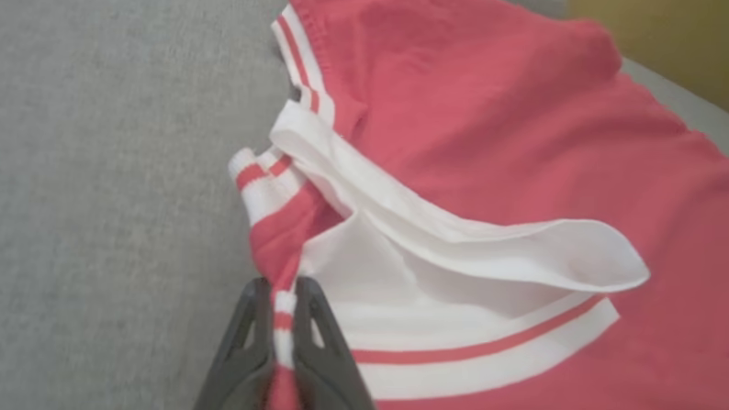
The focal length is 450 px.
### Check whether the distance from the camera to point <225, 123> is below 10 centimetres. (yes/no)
no

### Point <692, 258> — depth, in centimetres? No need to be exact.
Close to 28 centimetres.

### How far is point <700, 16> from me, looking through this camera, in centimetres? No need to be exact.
64 centimetres.

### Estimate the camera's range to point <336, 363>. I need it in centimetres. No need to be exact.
It's about 8 centimetres away.

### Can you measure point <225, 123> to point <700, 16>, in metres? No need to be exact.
Approximately 0.68 metres.

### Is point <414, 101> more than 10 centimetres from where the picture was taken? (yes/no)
yes

